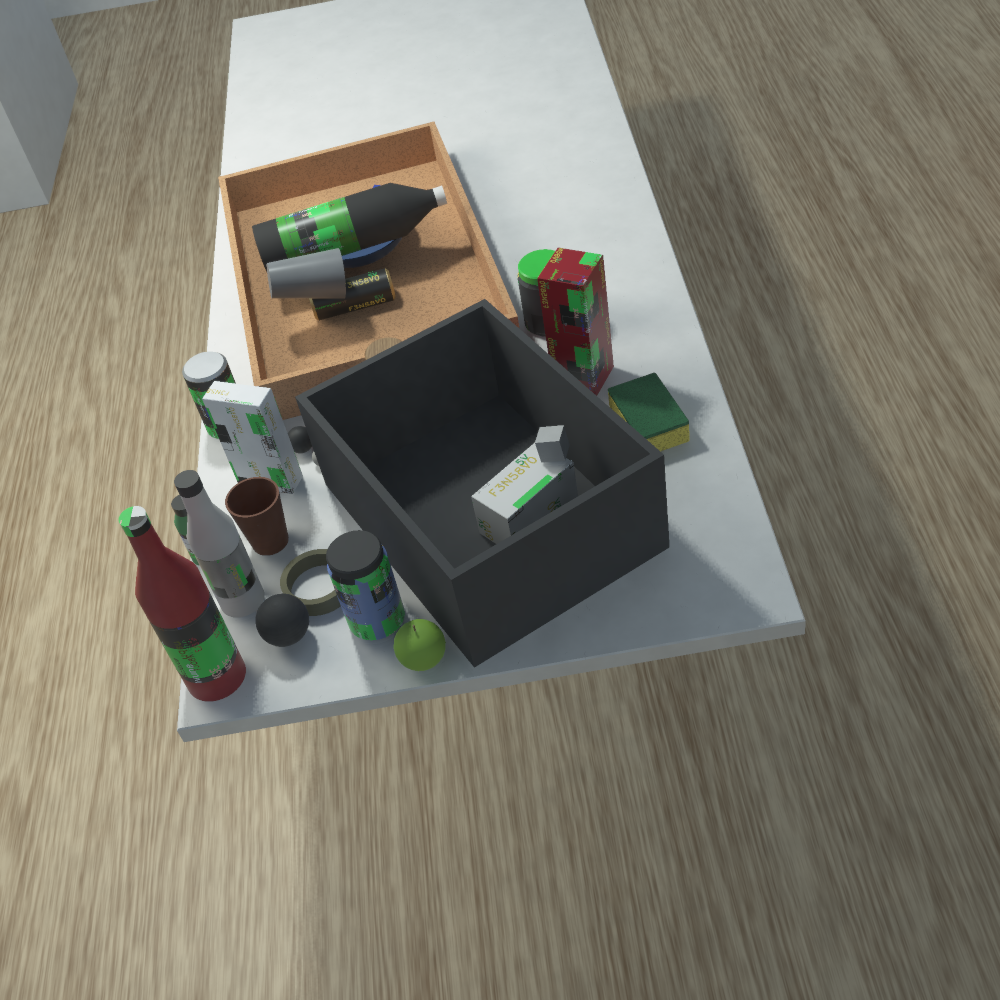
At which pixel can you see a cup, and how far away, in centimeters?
(308, 276), 191.3 centimeters

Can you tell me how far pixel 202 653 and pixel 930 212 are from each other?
2.35 metres

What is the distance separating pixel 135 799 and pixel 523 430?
106.7 cm

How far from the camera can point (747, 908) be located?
1980 mm

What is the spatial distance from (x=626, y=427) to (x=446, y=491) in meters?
0.31

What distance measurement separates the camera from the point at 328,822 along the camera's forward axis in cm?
218.8

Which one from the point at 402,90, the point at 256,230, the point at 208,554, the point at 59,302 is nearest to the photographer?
the point at 208,554

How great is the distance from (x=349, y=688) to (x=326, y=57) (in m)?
1.62

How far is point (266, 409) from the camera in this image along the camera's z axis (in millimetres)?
1662

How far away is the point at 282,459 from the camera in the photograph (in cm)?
172.3

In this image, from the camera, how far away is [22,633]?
258.5cm

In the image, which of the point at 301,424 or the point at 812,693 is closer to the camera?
the point at 301,424

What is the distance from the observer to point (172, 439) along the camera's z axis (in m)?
2.93

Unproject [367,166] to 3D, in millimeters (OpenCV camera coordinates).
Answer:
(-241, -607, 2277)

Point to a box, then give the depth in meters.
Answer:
[523,494], 1.600 meters

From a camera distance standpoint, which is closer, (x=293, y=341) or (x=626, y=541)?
(x=626, y=541)

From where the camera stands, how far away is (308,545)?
169.6cm

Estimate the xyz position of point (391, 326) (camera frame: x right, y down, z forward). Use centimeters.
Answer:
(-17.3, -27.6, 198.9)

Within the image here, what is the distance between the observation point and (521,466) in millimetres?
1634
